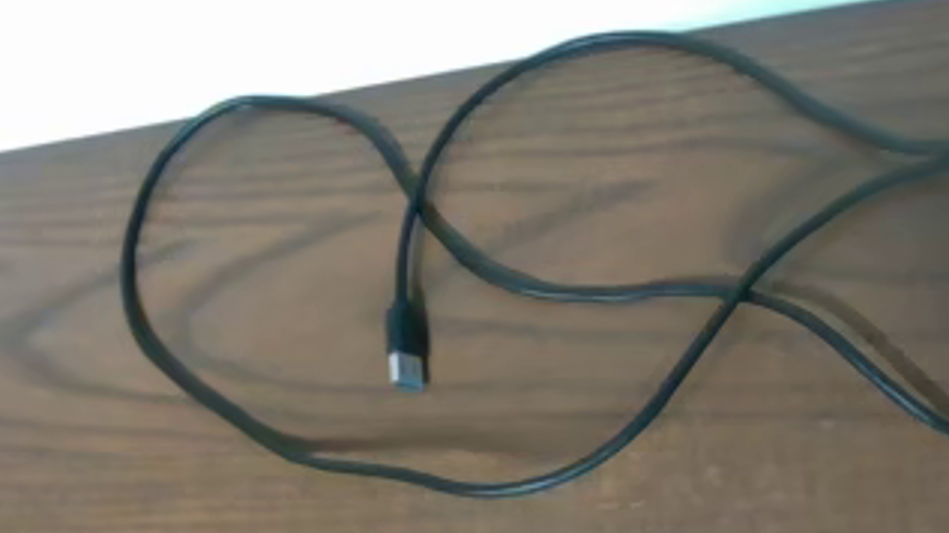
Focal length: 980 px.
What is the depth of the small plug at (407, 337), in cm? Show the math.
Actual size ≈ 3.5 cm
Opposite edges: (407, 300), (407, 390)
Size in the image = 390 - 300 = 90 px
Distance = focal length × actual size / size in the image = 980 × 3.5 / 90 = 38.1 cm
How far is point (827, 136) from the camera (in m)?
0.348
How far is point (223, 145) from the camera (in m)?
0.436
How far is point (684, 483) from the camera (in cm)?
32.7
